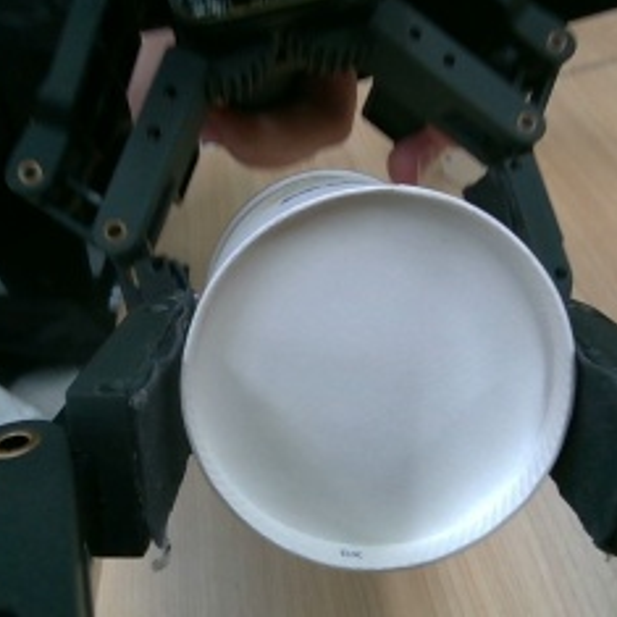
<question>I'm curious how wide the paper cup at pixel (379, 371) is.</question>
<answer>5.5cm</answer>
<question>So how far away from us is the paper cup at pixel (379, 371) in this picture?</question>
<answer>8.4cm</answer>
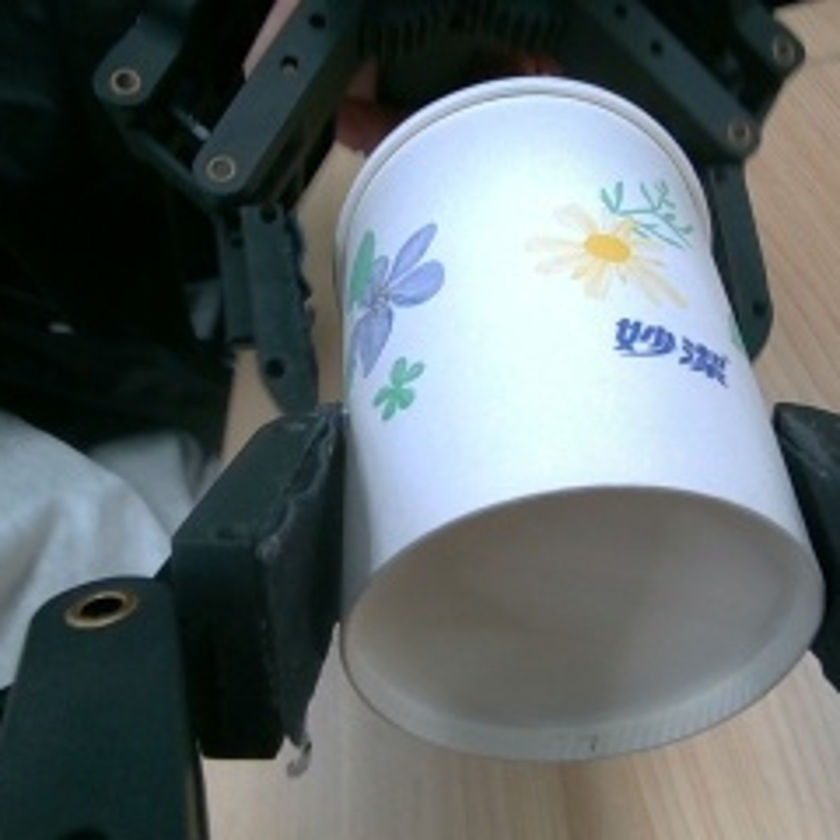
<question>So how far away from us is the paper cup at pixel (582, 586) in this picture?</question>
<answer>7.5cm</answer>
